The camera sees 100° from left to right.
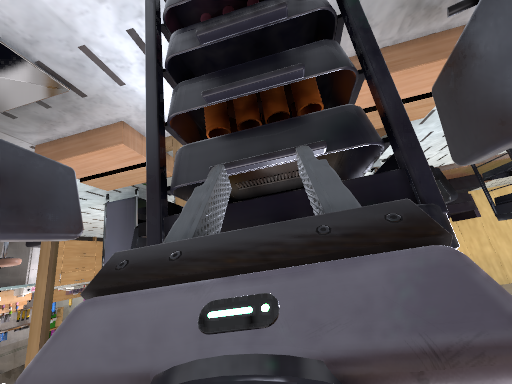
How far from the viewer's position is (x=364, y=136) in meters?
0.25

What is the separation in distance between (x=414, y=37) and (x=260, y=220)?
1312 mm

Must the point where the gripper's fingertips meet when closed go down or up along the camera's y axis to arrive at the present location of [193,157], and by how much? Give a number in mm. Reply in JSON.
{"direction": "up", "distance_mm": 27}

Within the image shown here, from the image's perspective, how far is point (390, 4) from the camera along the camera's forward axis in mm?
860

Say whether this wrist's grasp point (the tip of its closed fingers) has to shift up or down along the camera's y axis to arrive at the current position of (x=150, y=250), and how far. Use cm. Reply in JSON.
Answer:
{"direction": "down", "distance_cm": 4.2}

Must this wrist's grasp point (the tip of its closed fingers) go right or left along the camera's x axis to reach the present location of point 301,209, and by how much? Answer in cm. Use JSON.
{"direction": "right", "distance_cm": 5.0}

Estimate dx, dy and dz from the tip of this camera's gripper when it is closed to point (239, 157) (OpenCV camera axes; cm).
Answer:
(-2.6, -2.4, 9.2)

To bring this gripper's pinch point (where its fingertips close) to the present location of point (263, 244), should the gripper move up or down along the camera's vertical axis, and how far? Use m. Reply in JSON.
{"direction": "down", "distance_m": 0.037}

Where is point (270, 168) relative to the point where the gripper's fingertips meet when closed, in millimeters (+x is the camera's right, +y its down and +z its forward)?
(24, -27, 249)

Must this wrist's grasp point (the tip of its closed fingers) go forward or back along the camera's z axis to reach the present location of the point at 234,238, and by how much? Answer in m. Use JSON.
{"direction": "back", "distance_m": 0.110}

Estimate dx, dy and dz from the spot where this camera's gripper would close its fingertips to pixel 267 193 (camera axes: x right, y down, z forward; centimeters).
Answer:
(2.7, 2.4, 42.0)

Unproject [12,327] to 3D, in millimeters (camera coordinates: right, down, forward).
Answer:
(-5507, 3065, 4875)

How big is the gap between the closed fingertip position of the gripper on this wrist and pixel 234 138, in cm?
12.2

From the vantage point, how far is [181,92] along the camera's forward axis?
1.070 ft

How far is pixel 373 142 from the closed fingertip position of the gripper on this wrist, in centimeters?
14.9

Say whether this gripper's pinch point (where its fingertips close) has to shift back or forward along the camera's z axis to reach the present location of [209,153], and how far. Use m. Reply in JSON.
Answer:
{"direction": "forward", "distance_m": 0.104}

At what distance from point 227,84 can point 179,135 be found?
5.14 inches

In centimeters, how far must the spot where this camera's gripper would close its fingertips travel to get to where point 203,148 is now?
14.0

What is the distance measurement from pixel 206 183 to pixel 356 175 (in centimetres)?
31.2

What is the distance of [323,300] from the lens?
0.05 m
